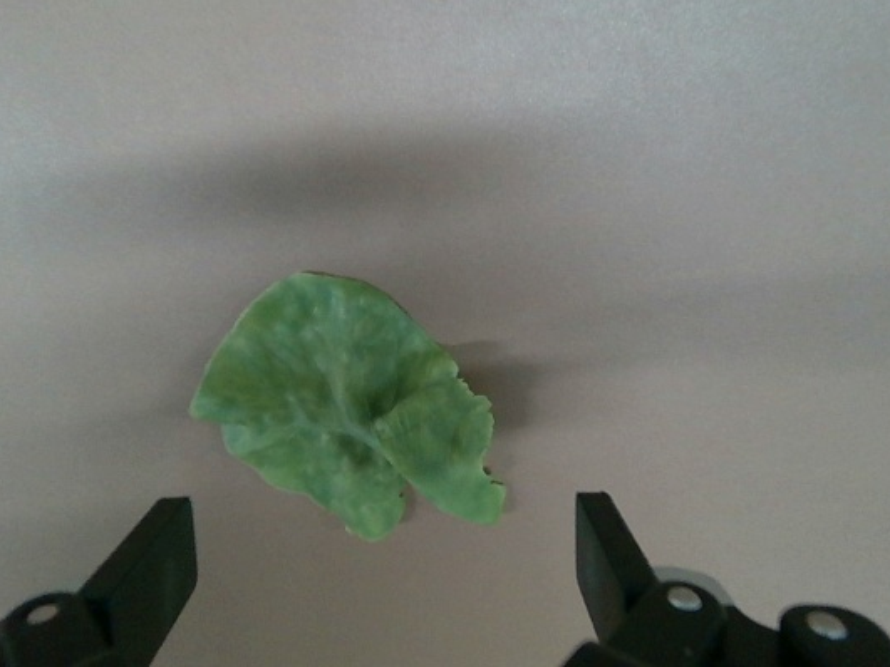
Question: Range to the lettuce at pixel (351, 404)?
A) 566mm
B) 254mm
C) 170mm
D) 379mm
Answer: B)

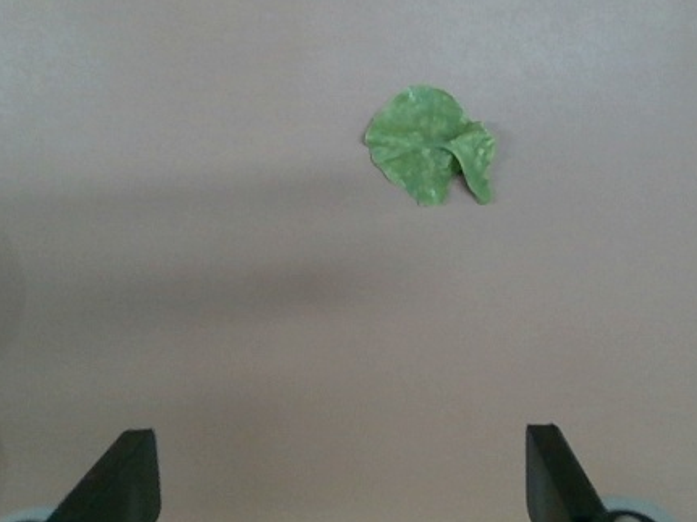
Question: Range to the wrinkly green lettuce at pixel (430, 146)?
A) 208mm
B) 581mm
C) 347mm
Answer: B)

